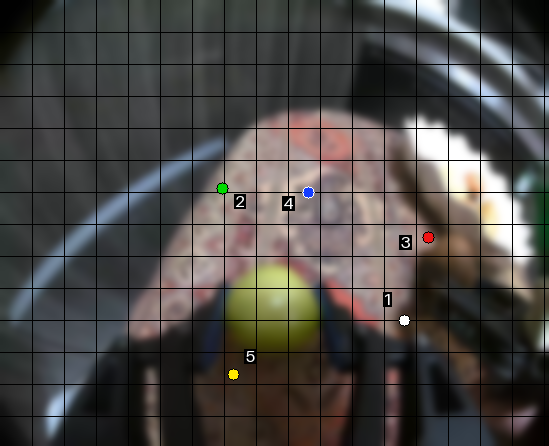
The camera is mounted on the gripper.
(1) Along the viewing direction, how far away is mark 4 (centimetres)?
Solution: ~20.9 centimetres
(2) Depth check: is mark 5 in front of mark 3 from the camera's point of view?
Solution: Yes
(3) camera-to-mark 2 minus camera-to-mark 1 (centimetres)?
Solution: ~7.1 centimetres
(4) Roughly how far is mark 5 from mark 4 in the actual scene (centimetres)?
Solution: ~17.4 centimetres
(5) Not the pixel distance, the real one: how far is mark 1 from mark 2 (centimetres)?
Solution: ~21.1 centimetres
